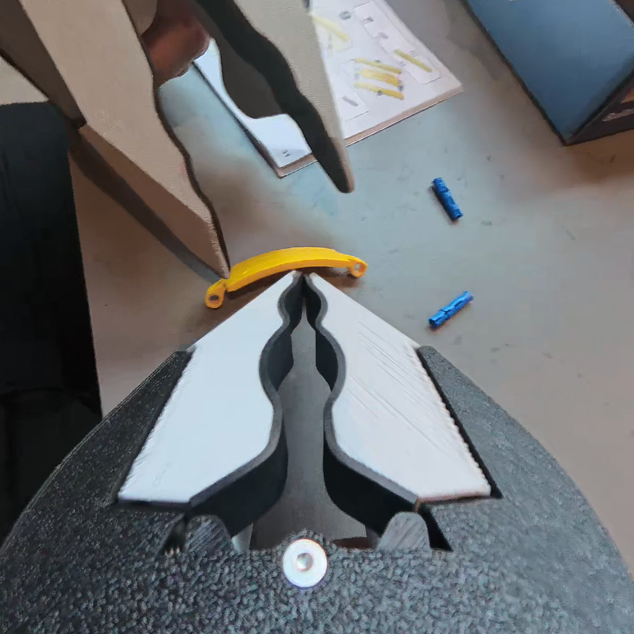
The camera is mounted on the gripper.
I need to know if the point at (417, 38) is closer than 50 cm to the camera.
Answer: Yes
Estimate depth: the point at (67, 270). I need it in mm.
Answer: 292 mm
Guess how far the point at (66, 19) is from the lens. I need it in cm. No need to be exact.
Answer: 10 cm
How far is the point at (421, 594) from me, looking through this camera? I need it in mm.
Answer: 49 mm
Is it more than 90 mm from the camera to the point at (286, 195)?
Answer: Yes
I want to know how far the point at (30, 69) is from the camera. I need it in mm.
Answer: 102 mm
